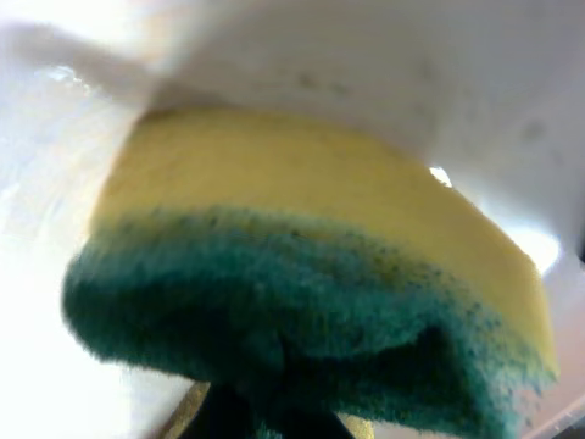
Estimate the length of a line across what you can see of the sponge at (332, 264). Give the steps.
Real size: about 5.5 cm
Endpoints: (279, 412), (377, 140)
Size in the image = sqrt((377 - 279)^2 + (412 - 140)^2) = 289 px
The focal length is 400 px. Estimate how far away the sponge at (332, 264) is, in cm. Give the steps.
Distance = focal length * real size / size in the image = 400 * 5.5 / 289 = 7.6 cm
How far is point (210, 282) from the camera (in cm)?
7.3
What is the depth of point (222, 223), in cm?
6.9
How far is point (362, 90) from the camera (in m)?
0.08
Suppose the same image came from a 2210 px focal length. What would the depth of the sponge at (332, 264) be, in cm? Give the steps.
Distance = focal length * real size / size in the image = 2210 * 5.5 / 289 = 42.1 cm
